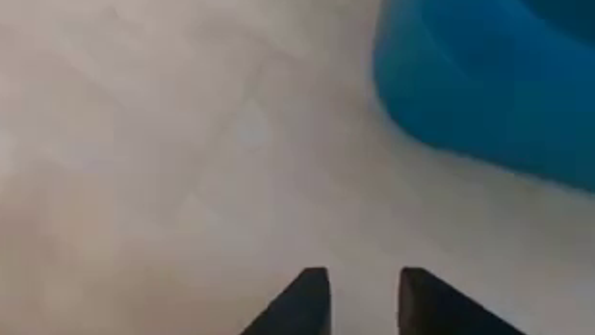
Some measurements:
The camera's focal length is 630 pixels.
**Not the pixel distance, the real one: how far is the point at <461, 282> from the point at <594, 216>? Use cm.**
approximately 3.8 centimetres

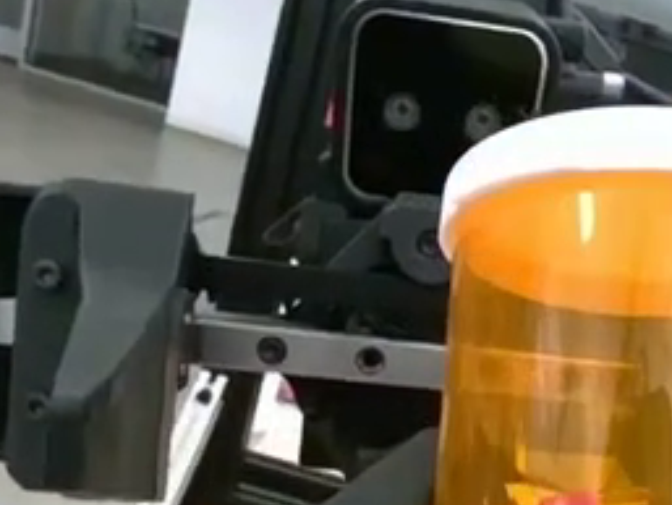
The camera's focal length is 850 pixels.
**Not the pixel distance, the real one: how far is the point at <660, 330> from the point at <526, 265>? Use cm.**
approximately 1.5 centimetres

